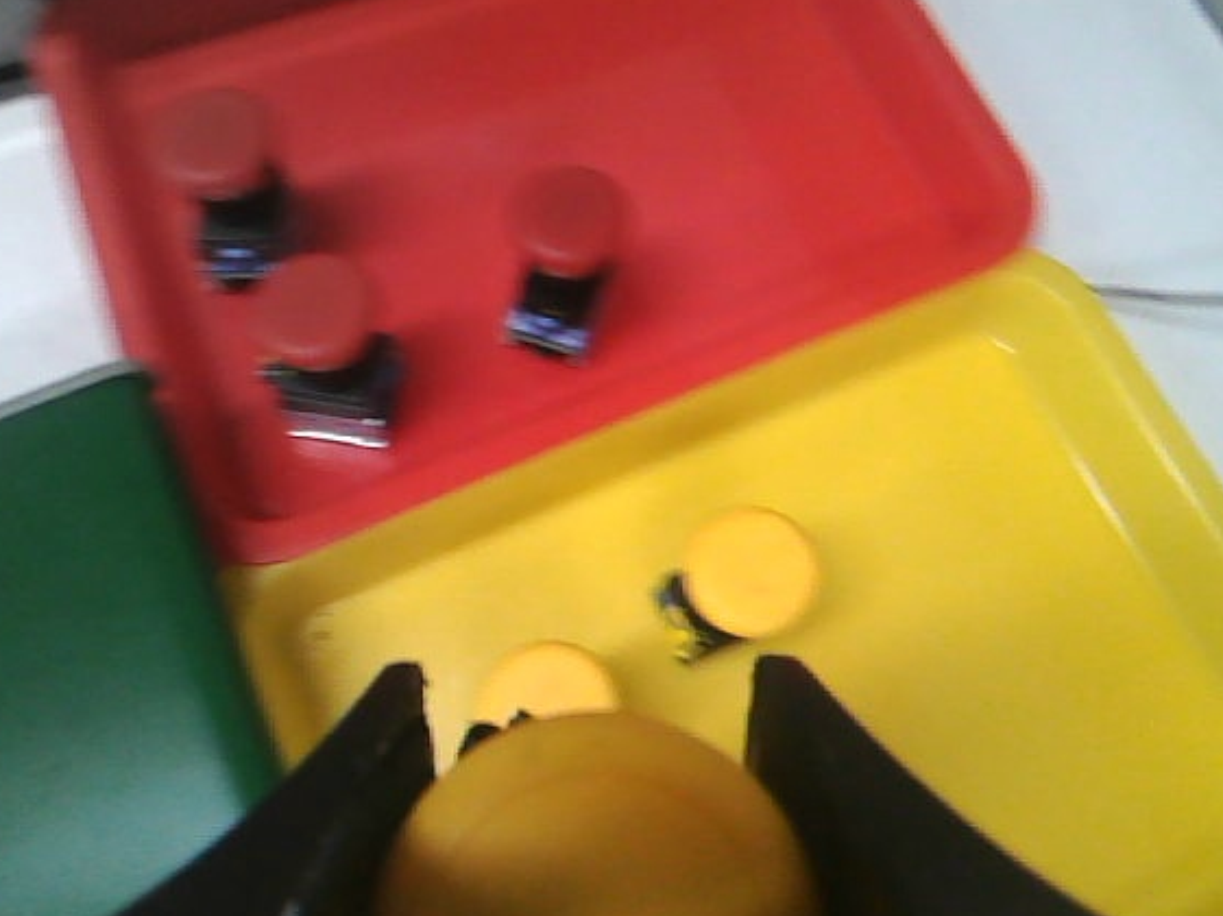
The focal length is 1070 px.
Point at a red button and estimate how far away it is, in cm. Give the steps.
Location: (567, 208)
Edges: (513, 222), (626, 222)
Span in pixels = 626 − 513 = 113 px
True span ≈ 3.6 cm
Distance = focal length × true span / span in pixels = 1070 × 3.6 / 113 = 34.1 cm
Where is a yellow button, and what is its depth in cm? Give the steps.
Location: (748, 563)
Edges: (704, 525), (796, 618)
Span in pixels = √((796 − 704)² + (618 − 525)²) = 131 px
True span ≈ 3.6 cm
Distance = focal length × true span / span in pixels = 1070 × 3.6 / 131 = 29.4 cm
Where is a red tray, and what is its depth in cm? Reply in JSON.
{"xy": [816, 169], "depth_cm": 44.1}
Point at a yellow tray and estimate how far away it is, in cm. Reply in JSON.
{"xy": [1054, 616], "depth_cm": 38.2}
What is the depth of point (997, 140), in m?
0.411
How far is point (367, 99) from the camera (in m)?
0.440
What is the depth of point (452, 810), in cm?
8.8
